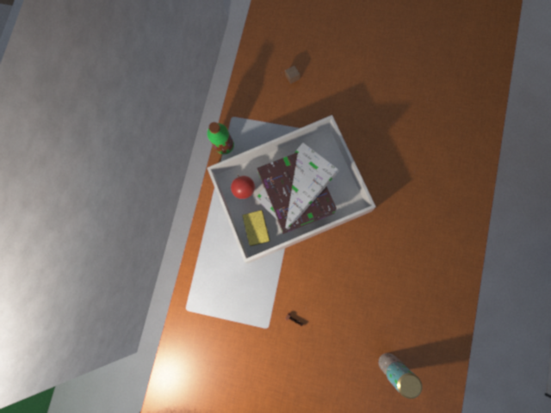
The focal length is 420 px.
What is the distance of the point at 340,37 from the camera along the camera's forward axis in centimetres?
135.5

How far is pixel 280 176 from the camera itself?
1186 mm

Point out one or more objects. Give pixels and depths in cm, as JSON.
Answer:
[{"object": "sponge", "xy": [256, 228], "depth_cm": 122.8}, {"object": "book", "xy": [304, 183], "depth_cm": 116.1}, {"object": "can", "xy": [404, 380], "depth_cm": 90.6}, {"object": "bottle", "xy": [220, 138], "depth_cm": 119.2}]

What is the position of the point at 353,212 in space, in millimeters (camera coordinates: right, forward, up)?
(233, 1246, -17)

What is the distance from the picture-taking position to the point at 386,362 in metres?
1.08

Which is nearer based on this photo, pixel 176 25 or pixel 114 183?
pixel 114 183

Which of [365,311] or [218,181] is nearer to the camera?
[365,311]

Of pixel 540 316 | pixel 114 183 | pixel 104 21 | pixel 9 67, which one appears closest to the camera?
pixel 9 67

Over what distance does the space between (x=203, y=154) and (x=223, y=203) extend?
95.7 centimetres

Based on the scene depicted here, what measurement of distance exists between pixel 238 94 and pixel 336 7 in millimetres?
438

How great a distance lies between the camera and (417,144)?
4.177ft

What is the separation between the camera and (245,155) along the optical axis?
1.24 metres

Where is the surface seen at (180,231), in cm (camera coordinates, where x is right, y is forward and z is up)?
(-46.5, 203.9, -12.4)

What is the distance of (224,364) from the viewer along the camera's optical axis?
3.925 ft

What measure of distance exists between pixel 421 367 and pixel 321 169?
618 millimetres

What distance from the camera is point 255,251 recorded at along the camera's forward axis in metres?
1.25

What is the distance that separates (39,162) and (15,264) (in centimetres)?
25.7

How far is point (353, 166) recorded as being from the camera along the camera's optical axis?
1199 millimetres
